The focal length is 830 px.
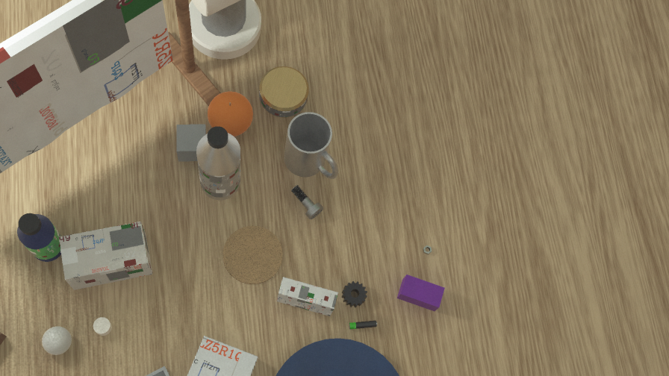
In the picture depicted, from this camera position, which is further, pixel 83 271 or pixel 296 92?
pixel 296 92

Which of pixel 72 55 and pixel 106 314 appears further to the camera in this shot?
pixel 106 314

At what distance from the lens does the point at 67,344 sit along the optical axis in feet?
4.125

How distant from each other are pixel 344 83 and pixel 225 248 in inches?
14.49

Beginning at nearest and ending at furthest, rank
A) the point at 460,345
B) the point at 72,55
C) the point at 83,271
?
1. the point at 72,55
2. the point at 83,271
3. the point at 460,345

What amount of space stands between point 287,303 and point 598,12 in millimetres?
820

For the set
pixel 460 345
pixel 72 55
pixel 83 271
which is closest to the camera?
pixel 72 55

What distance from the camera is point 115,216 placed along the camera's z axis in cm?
136.0

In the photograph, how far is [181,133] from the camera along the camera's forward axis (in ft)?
4.492

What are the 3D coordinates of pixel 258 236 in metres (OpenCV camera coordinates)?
(-0.125, 0.080, 1.371)

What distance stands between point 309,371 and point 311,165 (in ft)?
1.082

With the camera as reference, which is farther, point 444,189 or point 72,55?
point 444,189

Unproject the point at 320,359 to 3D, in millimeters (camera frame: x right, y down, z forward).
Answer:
(-22, 271, 1311)

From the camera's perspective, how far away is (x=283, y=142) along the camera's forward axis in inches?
56.48

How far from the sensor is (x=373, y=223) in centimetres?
140.5

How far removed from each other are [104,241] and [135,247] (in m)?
0.047

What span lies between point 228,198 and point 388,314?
32.7 cm

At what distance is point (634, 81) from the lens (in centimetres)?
155.1

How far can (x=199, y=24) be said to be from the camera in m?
1.451

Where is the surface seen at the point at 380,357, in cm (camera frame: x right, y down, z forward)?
(7.3, 26.8, 131.8)

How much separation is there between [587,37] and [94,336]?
3.378 feet

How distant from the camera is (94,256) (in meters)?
1.259

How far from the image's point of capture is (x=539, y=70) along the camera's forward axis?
153.6 centimetres
